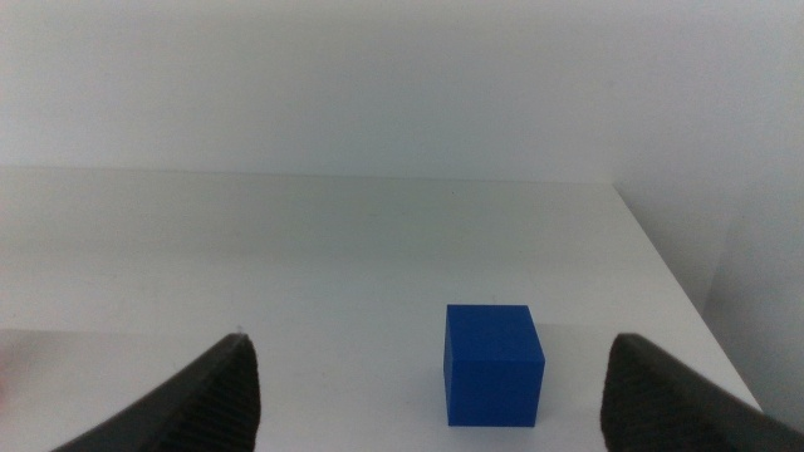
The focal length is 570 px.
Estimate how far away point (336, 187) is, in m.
0.625
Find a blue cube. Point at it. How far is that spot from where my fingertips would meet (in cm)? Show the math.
Where the fingertips would meet: at (428, 382), depth ≈ 11.9 cm
Blue cube: at (493, 364), depth ≈ 30.3 cm
Ahead = object depth − fingertip depth = 30.3 − 11.9 = 18.4 cm
Right of the fingertips ≈ 4.6 cm
Down from the fingertips ≈ 4.0 cm
Straight-line distance = √(ahead² + right² + down²) = √(18.4² + 4.6² + 4.0²) = 19.4 cm
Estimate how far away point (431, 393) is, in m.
0.351
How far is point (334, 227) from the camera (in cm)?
54.2
